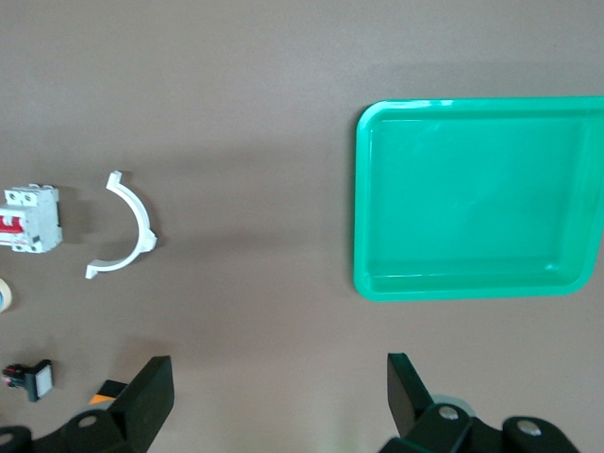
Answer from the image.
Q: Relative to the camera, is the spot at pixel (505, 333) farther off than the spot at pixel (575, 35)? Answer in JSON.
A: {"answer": true}
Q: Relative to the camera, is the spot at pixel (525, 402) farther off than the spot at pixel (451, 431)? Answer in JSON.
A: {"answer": true}
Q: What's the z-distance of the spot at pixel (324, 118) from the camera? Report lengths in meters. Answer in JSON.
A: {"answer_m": 0.45}
